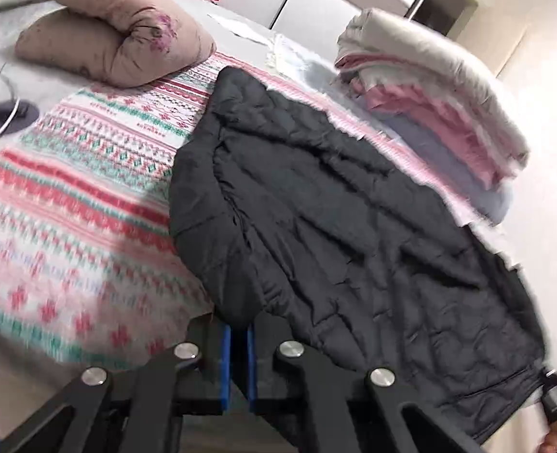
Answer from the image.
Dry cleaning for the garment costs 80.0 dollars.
Q1. How far is the patterned blanket near [75, 204] from where the picture was taken?
A1. Approximately 21.3 centimeters.

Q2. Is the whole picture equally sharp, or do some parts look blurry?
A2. Some parts look blurry, especially towards the right edge and the lower left.

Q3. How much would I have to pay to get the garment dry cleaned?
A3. 80.0 dollars

Q4. How far off is pixel [104, 187] from the pink pillow near [114, 40]?
A4. ~24.0 centimeters

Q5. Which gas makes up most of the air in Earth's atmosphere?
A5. Nitrogen

Q6. Tell which is farther away: the pink pillow near [114, 40] or pixel [9, 192].
A6. The more distant is the pink pillow near [114, 40].

Q7. State how much farther from the camera pixel [104, 187] is than pixel [4, 211].
A7. Something like 7.5 centimeters.

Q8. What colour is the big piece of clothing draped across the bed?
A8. The piece of clothing is black.

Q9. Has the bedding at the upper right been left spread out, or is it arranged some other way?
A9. Folded and stacked

